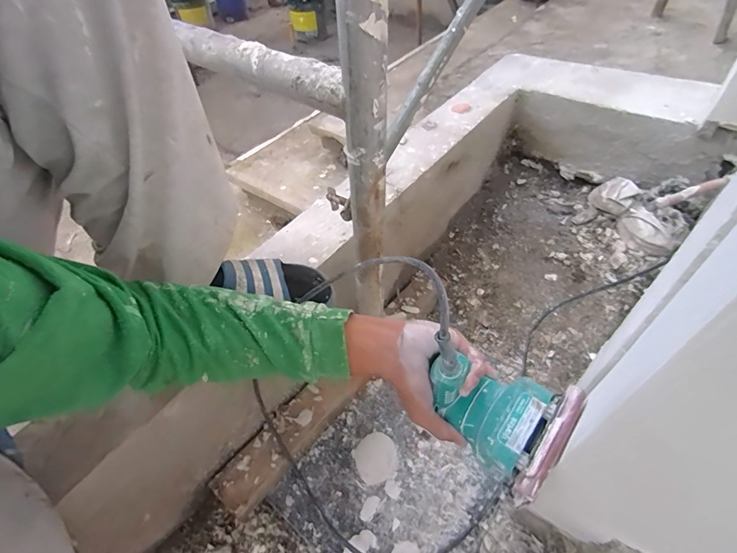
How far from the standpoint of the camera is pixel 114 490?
16.82 inches

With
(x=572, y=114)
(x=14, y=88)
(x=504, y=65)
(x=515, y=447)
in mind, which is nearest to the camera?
(x=14, y=88)

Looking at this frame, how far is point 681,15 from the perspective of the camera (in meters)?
1.51

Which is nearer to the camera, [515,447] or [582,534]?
[515,447]

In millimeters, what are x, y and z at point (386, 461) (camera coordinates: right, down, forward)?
(28, 287, 591)

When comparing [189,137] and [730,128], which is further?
[730,128]

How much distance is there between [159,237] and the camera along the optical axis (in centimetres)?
38.1

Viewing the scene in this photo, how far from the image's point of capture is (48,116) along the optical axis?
267 mm

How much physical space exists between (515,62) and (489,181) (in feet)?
1.07

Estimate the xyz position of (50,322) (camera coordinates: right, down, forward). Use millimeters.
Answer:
(-168, 24, 200)

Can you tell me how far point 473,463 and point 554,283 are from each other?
0.43 metres

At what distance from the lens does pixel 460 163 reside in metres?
0.81

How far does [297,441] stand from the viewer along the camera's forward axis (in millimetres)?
597

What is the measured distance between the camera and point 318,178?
1.32 m

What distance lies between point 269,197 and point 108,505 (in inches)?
39.59

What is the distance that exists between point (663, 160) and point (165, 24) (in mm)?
930

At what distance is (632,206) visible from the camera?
0.81 meters

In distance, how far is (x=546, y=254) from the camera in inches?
33.94

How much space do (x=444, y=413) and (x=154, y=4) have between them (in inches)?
17.10

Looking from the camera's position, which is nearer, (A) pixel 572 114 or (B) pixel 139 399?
(B) pixel 139 399

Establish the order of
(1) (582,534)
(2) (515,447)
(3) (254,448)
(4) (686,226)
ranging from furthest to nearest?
(4) (686,226) → (3) (254,448) → (1) (582,534) → (2) (515,447)

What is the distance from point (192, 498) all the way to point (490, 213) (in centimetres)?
85.6

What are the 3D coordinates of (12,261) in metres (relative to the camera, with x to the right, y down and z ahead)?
(-0.194, -0.008, 0.207)
